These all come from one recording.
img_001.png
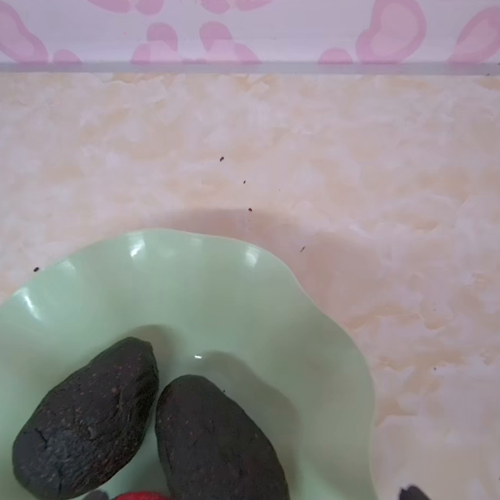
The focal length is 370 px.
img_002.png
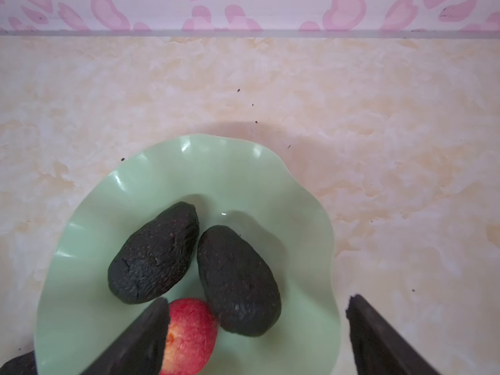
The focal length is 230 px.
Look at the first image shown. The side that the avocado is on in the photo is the left.
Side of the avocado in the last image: left.
